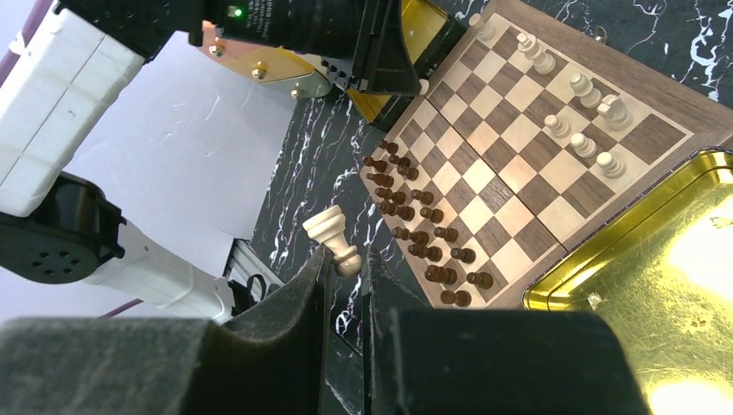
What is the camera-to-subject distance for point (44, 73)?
0.253m

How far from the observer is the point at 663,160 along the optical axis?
27.6 cm

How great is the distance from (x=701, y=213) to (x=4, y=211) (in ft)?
1.757

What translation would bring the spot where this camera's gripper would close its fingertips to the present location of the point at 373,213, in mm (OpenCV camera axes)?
(17, -14, 393)

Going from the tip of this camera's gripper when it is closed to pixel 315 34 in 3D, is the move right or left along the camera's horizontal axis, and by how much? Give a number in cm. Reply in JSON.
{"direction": "left", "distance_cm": 3.4}

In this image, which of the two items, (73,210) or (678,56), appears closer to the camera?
(678,56)

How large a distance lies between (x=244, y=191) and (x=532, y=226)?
2.222 ft

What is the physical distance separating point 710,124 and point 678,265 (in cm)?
10.2

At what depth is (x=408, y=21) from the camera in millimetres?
573

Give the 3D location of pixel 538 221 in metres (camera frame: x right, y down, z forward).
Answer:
(0.154, 0.009, 0.335)

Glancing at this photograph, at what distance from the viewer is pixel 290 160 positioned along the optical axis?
773mm

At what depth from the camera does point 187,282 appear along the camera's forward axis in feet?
1.524

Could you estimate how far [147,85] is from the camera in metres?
0.689

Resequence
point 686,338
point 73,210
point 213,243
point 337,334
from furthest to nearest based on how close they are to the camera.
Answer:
point 213,243, point 337,334, point 73,210, point 686,338

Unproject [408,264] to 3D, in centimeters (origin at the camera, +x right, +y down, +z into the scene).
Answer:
(4.8, 6.2, 44.0)

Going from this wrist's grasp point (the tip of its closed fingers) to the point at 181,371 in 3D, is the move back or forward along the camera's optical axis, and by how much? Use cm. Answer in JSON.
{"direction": "back", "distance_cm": 11.7}

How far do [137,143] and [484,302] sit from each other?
686 mm

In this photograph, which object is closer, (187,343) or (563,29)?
(187,343)

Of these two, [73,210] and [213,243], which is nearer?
[73,210]

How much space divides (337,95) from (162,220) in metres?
0.444

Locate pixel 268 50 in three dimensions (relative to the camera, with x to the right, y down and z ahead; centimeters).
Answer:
(-14.5, -23.6, 54.7)

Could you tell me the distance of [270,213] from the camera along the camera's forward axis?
2.588 feet

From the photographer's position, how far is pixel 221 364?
0.040 meters

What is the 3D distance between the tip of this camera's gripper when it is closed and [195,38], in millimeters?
221

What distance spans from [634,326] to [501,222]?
0.133 metres

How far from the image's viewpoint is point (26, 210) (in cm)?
30.8

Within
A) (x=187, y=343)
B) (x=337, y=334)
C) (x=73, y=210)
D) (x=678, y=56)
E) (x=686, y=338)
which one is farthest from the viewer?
(x=337, y=334)
